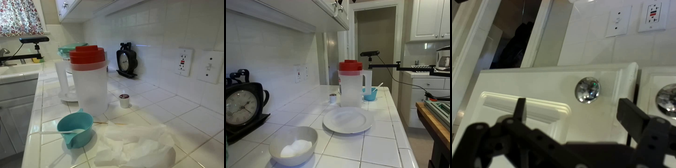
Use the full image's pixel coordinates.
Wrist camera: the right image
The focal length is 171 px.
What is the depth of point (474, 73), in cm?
160.6
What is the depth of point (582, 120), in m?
0.200
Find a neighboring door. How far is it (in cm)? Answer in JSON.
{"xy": [649, 86], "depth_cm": 17.6}
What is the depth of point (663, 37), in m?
0.488
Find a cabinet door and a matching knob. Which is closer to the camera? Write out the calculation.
Cabinet door: pixel (594, 119), depth ≈ 19.0 cm
Matching knob: pixel (674, 101), depth ≈ 14.6 cm
Compare the depths: 14.6 < 19.0
Answer: matching knob
